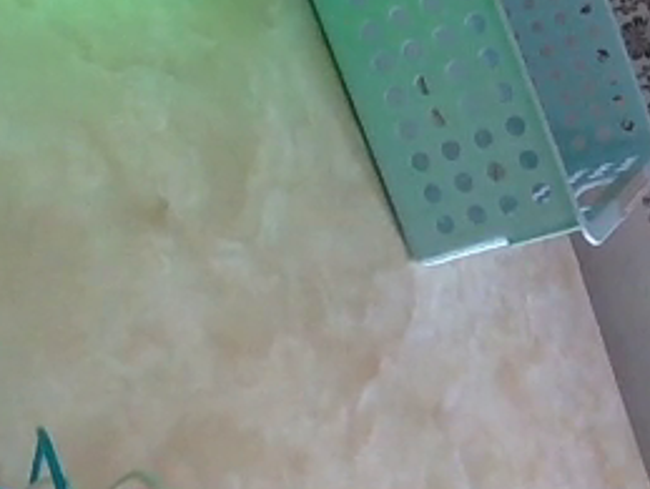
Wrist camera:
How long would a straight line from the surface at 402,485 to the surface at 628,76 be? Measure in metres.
Around 0.298 m.
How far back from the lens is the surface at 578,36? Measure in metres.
Around 0.568 m.
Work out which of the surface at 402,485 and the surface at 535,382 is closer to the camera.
The surface at 402,485.
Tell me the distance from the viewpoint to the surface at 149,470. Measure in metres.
Around 0.282 m.
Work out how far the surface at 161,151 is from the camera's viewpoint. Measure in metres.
Around 0.325 m.
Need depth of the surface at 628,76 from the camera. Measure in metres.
Around 0.559 m.
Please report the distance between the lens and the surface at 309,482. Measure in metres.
Around 0.337 m.
